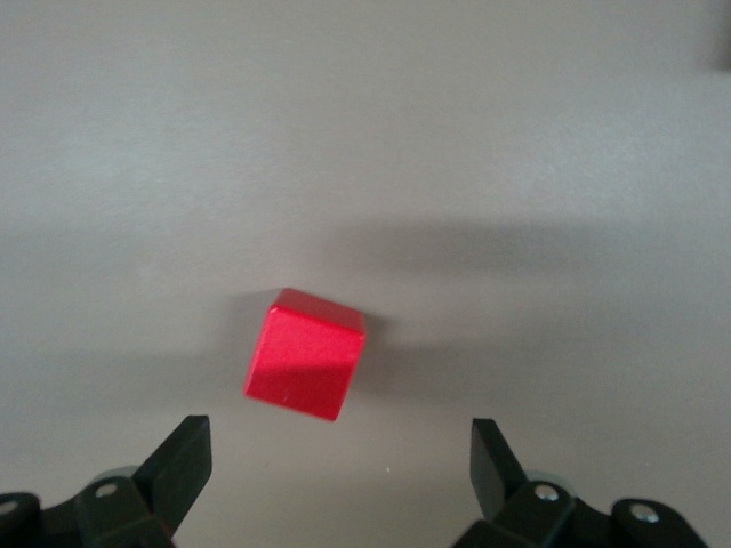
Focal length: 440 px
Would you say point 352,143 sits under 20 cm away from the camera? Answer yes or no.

no

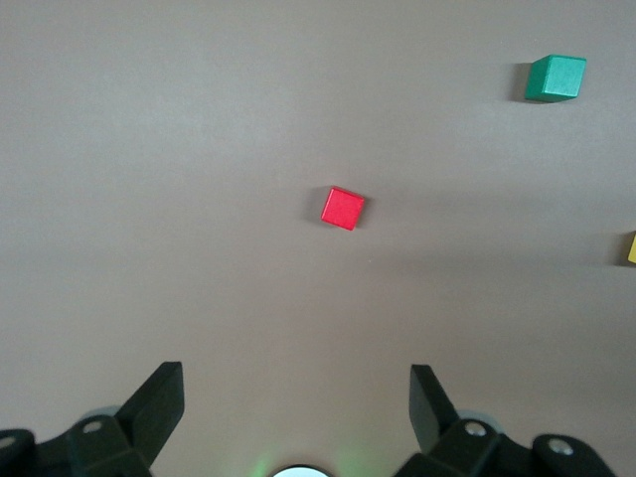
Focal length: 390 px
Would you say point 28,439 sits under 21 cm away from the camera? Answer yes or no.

yes

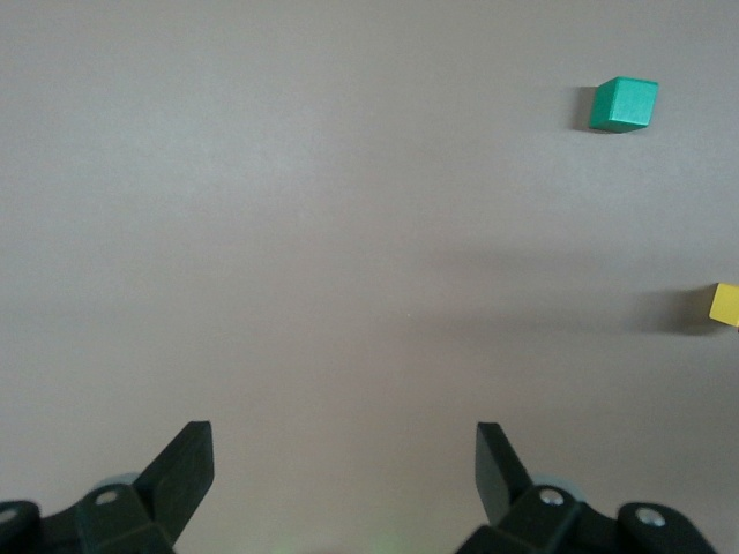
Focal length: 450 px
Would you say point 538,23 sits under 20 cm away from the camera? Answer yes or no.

no

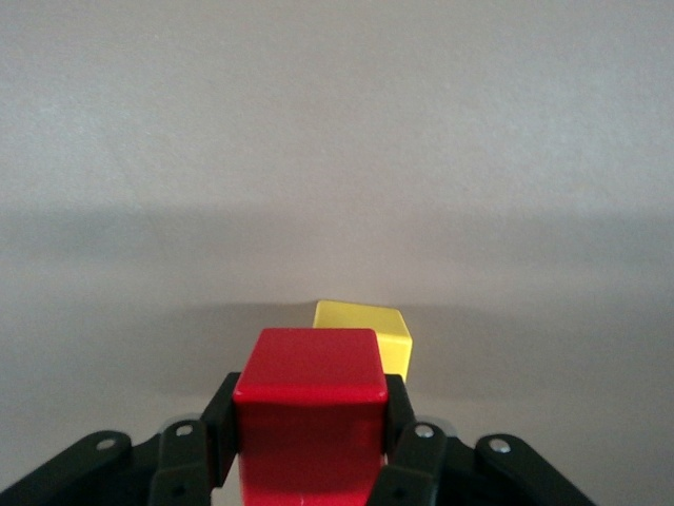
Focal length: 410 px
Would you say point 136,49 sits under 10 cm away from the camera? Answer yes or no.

no

